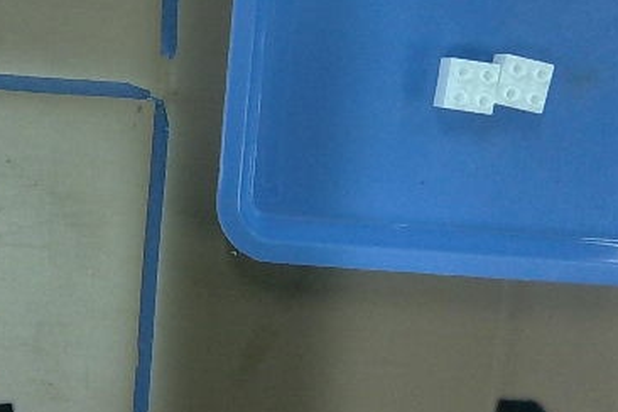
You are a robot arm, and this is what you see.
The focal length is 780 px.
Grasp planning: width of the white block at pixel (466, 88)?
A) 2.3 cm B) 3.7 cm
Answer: B
